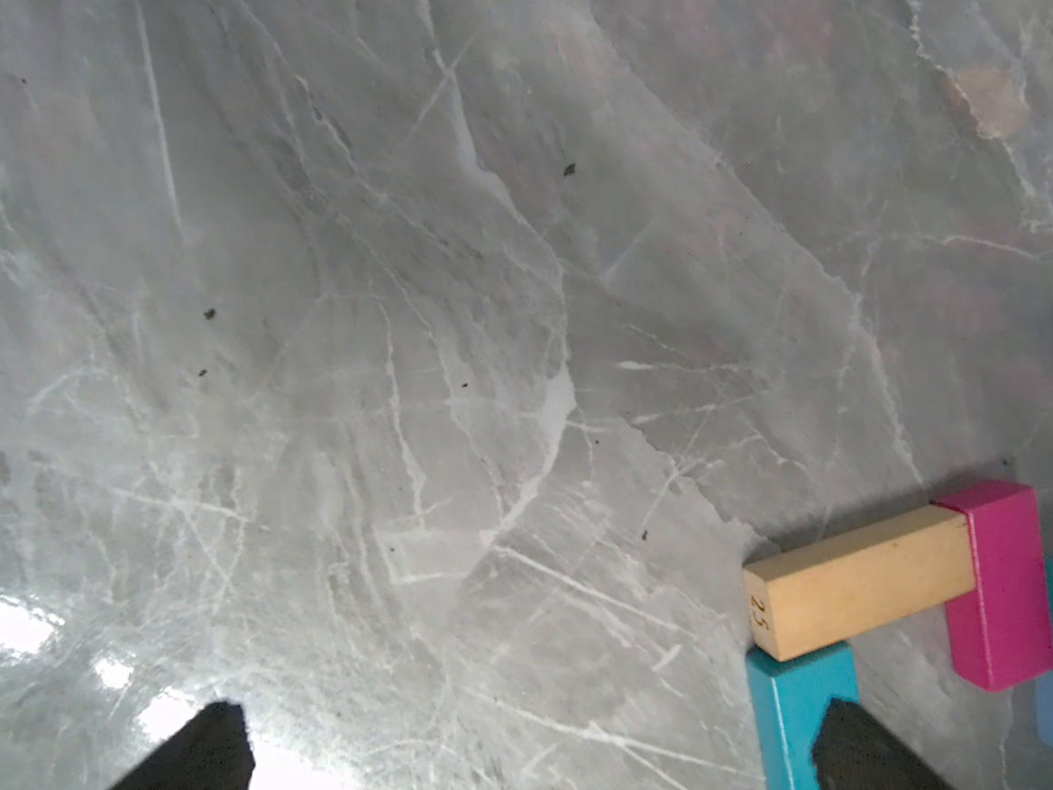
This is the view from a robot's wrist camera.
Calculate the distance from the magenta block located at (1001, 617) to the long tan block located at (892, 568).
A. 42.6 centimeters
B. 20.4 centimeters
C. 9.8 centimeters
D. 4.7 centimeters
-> D
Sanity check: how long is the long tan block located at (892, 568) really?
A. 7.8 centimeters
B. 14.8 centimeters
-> A
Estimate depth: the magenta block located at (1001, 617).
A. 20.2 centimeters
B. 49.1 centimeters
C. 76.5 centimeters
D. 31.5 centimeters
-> A
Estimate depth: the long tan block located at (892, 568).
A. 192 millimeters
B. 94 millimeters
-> A
